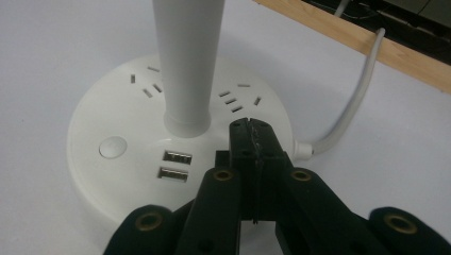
(1) The round button at column 114, row 147 is where the upright stem at column 186, row 64 has to end up. Which way does it move, left or right?
Solution: left
(2) To get to the round button at column 114, row 147, does the upright stem at column 186, row 64 need to travel up or down in the frame?
Solution: down
(3) Does the round button at column 114, row 147 measure narrower than 1 inch? Reply YES or NO.
Solution: YES
